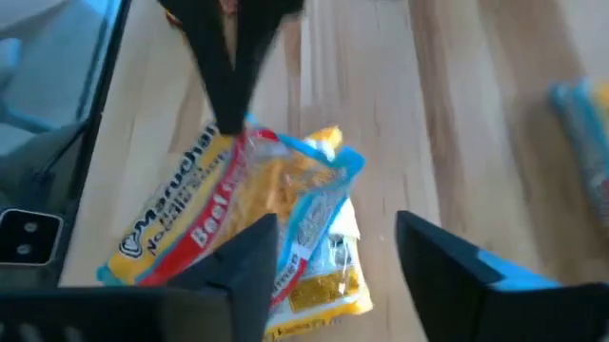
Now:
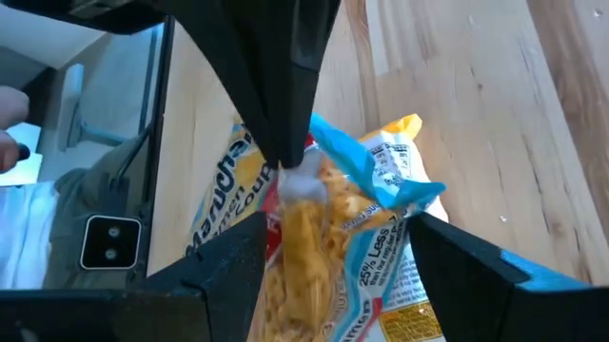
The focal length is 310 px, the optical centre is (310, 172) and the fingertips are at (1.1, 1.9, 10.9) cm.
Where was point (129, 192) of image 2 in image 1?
[53, 188]
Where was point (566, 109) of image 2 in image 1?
[434, 154]
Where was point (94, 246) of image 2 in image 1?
[5, 241]
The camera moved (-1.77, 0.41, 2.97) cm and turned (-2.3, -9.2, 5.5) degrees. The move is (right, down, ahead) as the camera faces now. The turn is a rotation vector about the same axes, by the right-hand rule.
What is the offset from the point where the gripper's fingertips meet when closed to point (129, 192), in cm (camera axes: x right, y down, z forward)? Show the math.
In image 1: (53, 188)
Lens distortion: small
With the camera's turn undone = (53, 188) rotated by (2.3, 9.2, -5.5) degrees = (130, 194)
Shift in y = 194 - 192 = 2 px, too small to triangulate
Depth ≈ 28.5 cm
Right of the camera ≈ -16.8 cm
Down from the camera ≈ 1.9 cm
Offset = (right, down, depth) - fingertips = (-16.8, 1.9, 28.5) - (1.1, 1.9, 10.9) = (-17.9, 0.0, 17.6) cm
Between the fingers? no
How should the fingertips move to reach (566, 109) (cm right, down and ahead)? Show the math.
In image 1: (434, 154)
Lens distortion: small
With the camera's turn undone = (434, 154) rotated by (2.3, 9.2, -5.5) degrees = (494, 124)
Shift in x = 494 - 566 = -72 px
Pixels from centre = 494 - 310 = 184 px
Depth = (focal length × move right - pixels from centre × move ahead) / shift = (310 × (-1.77) - 184 × 2.97) / (-72) = (-548.7 - 546.48) / (-72) = -1095.18 / (-72) = 15.2 cm
Right of the camera ≈ 12.7 cm
Down from the camera ≈ -3.1 cm
Offset = (right, down, depth) - fingertips = (12.7, -3.1, 15.2) - (1.1, 1.9, 10.9) = (11.6, -5.0, 4.3) cm
Between the fingers? no
